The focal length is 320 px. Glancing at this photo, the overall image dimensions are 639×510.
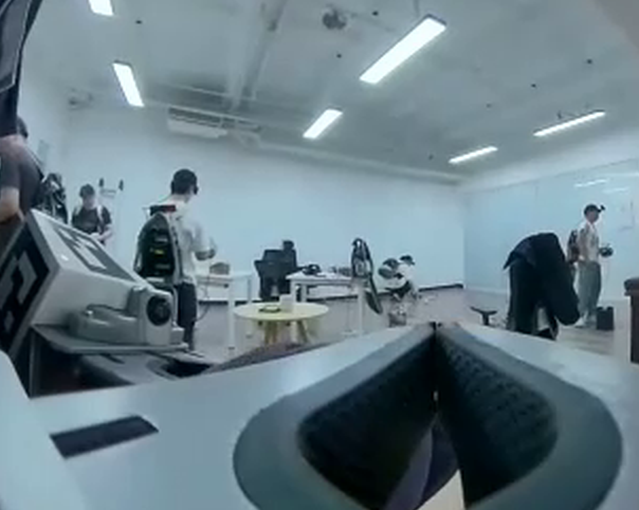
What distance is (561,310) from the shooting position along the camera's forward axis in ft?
5.910

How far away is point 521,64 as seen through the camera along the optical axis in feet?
10.429

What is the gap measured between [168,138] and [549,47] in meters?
5.726

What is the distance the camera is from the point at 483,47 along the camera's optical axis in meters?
3.018

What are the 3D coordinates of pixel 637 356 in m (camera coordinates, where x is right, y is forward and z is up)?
(0.788, 0.592, -0.341)

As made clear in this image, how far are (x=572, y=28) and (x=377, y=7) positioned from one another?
237.7cm

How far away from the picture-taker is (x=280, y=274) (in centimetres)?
445.6

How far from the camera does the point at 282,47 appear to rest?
3.519 metres

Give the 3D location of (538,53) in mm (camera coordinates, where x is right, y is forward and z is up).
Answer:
(2700, 2875, 2531)

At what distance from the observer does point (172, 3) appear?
8.949 feet

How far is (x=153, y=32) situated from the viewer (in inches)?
126.64

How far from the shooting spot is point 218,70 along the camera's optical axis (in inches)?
159.15

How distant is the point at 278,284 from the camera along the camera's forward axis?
449.1 centimetres

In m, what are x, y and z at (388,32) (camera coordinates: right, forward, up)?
(0.639, 3.033, 2.503)
